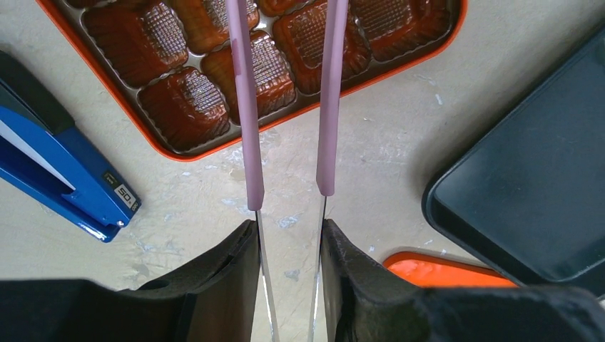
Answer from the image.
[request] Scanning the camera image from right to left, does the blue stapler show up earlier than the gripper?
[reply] no
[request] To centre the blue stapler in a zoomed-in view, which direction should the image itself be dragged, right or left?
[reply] right
